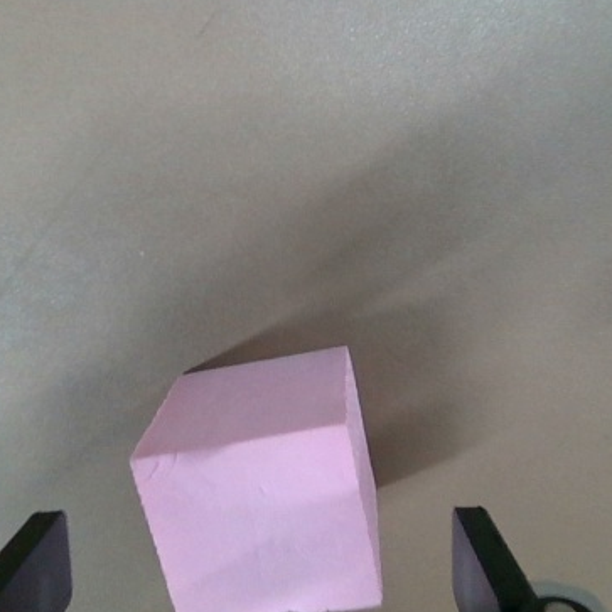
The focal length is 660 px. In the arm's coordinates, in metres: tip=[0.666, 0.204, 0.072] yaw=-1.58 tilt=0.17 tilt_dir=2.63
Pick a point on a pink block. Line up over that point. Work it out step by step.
Pink block: pixel (260, 489)
Spot straight below the gripper: (268, 495)
Offset right in the picture ≈ -0.002 m
Offset up in the picture ≈ 0.002 m
Picture right, in the arm's axes = (cos(yaw), sin(yaw)) = (cos(-1.58), sin(-1.58)) = (-0.009, -1.000)
Picture up, in the arm's axes = (-sin(yaw), cos(yaw)) = (1.000, -0.009)
Move = offset right * picture right + offset up * picture up = -0.002 * (-0.009, -1.000) + 0.002 * (1.000, -0.009) = (0.002, 0.002) m
New position = tip + move = (0.666, 0.204) + (0.002, 0.002) = (0.668, 0.206) m
Length of the move = sqrt(0.002^2 + 0.002^2) = 0.003 m
Lined up before moving (within 0.02 m)? 0.003 < 0.02, so yes
